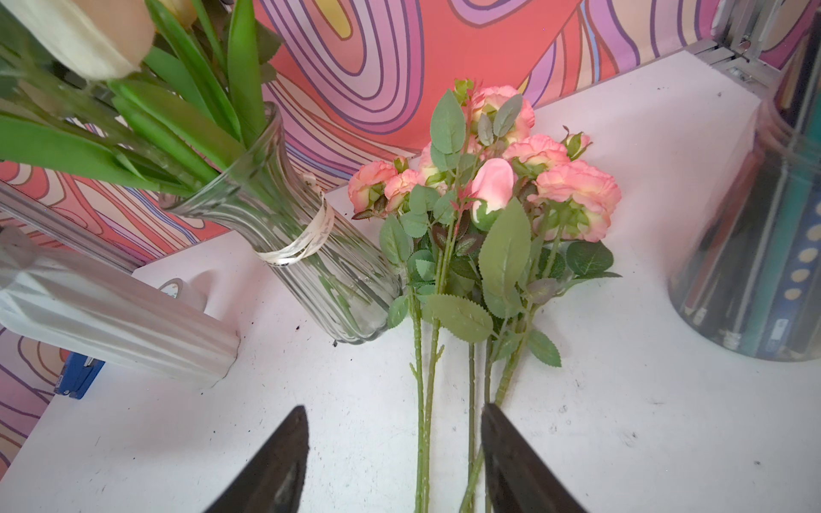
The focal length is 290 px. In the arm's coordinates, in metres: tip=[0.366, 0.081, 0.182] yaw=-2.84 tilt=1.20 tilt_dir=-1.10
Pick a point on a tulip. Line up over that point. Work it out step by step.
Tulip: at (95, 34)
Where the gripper would land: (486, 476)
Offset right in the image ≈ -0.076 m
Offset up in the image ≈ 0.104 m
Image right, in the arm's axes = (cos(yaw), sin(yaw)) = (cos(-2.84), sin(-2.84)) = (-0.955, -0.297)
Image up, in the arm's axes = (-sin(yaw), cos(yaw)) = (0.297, -0.955)
Move = offset right * image right + offset up * image up = -0.076 * (-0.955, -0.297) + 0.104 * (0.297, -0.955) = (0.103, -0.077) m
New position = tip + move = (0.366, 0.081) + (0.103, -0.077) = (0.469, 0.004) m
Length of the move = sqrt(0.103^2 + (-0.077)^2) = 0.129 m
Lined up to begin with (within 0.02 m)? 0.129 >= 0.02, so no
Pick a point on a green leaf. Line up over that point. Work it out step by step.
Green leaf: at (449, 116)
Where the gripper would land: (486, 476)
Offset right in the image ≈ 0.034 m, ignoring height (the point only appears left of the landing spot because of the viewpoint)
Offset up in the image ≈ 0.252 m
Image right, in the arm's axes = (cos(yaw), sin(yaw)) = (cos(-2.84), sin(-2.84)) = (-0.955, -0.297)
Image up, in the arm's axes = (-sin(yaw), cos(yaw)) = (0.297, -0.955)
Move = offset right * image right + offset up * image up = 0.034 * (-0.955, -0.297) + 0.252 * (0.297, -0.955) = (0.042, -0.251) m
New position = tip + move = (0.366, 0.081) + (0.042, -0.251) = (0.408, -0.170) m
Length of the move = sqrt(0.042^2 + (-0.251)^2) = 0.254 m
Lined up to begin with (within 0.02 m)? 0.254 >= 0.02, so no
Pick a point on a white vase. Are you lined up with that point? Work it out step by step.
White vase: at (72, 303)
Where the gripper would land: (486, 476)
Offset right in the image ≈ -0.320 m
Offset up in the image ≈ 0.112 m
Image right, in the arm's axes = (cos(yaw), sin(yaw)) = (cos(-2.84), sin(-2.84)) = (-0.955, -0.297)
Image up, in the arm's axes = (-sin(yaw), cos(yaw)) = (0.297, -0.955)
Move = offset right * image right + offset up * image up = -0.320 * (-0.955, -0.297) + 0.112 * (0.297, -0.955) = (0.339, -0.012) m
New position = tip + move = (0.366, 0.081) + (0.339, -0.012) = (0.705, 0.069) m
Length of the move = sqrt(0.339^2 + (-0.012)^2) = 0.339 m
Lined up (within 0.02 m)? 0.339 >= 0.02, so no
